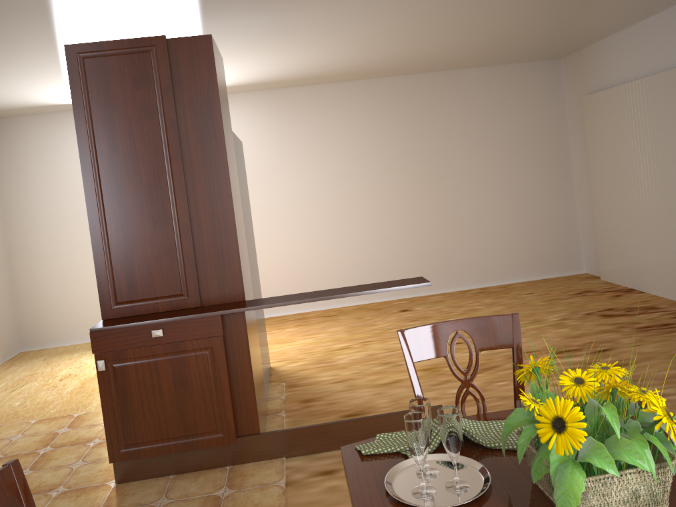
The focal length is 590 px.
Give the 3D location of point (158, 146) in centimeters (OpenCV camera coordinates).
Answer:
(-91, -54, 296)

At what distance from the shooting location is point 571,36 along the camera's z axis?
17.5ft

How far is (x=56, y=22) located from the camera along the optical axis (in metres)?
3.25

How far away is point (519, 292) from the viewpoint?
6210mm

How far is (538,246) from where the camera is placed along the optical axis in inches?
264

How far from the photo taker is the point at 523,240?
6.69 metres

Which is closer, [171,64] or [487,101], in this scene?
[171,64]

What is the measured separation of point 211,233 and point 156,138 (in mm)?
557

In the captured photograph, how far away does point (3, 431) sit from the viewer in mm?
3956

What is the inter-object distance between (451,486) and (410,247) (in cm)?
550

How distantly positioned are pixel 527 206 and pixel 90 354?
4.86m

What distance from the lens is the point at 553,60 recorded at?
6.50 meters

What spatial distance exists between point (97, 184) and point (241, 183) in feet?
3.54

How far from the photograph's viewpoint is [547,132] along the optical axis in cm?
659

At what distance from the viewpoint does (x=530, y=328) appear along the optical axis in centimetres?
484

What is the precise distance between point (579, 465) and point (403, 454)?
0.43 meters

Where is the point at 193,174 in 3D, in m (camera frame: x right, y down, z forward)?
(-0.75, -0.41, 3.02)

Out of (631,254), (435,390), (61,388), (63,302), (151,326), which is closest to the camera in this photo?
(151,326)

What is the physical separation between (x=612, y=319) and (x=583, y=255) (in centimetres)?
209

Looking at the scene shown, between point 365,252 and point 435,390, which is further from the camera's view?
point 365,252

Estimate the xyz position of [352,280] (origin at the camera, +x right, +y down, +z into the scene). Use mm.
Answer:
(159, 291, 6562)

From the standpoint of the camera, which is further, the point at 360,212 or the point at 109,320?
the point at 360,212

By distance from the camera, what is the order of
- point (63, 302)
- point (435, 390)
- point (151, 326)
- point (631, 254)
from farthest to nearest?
1. point (63, 302)
2. point (631, 254)
3. point (435, 390)
4. point (151, 326)
